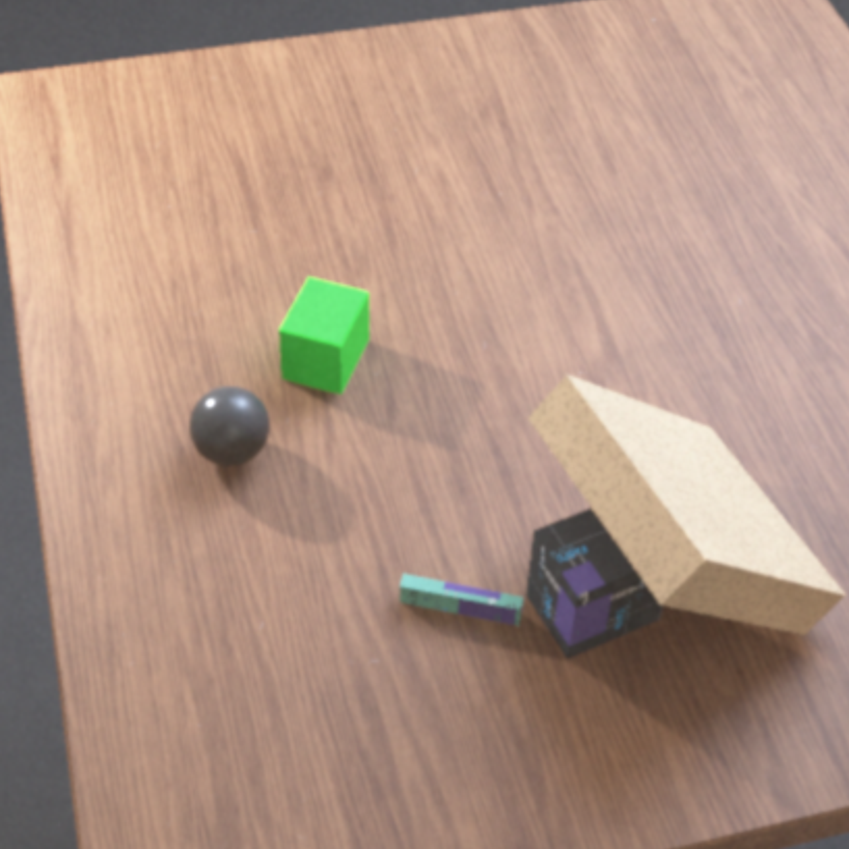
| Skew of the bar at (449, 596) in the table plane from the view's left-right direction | 13° |
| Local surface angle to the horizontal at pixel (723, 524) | 42° |
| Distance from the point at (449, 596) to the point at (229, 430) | 16.3 cm |
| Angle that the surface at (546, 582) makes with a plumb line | 0° |
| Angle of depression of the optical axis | 49° |
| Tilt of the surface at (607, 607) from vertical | 0° |
